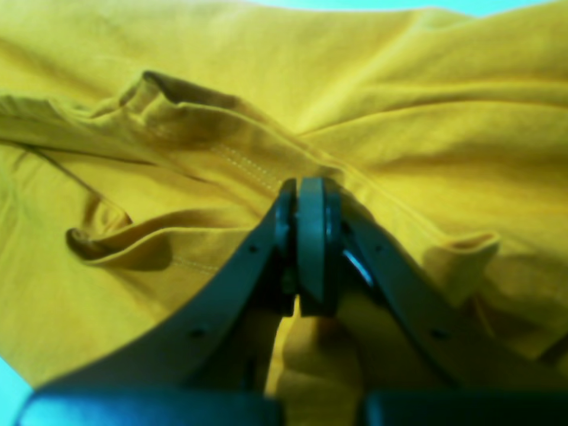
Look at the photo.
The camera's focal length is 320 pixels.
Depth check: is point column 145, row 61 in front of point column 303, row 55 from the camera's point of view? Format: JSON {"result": false}
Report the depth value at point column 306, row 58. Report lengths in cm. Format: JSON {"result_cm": 13.9}
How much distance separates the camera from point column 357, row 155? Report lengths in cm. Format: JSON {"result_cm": 12.9}
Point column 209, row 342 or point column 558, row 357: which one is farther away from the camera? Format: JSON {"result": "point column 558, row 357"}
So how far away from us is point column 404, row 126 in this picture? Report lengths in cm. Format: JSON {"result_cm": 12.3}
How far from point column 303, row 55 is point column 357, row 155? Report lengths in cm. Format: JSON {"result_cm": 5.0}
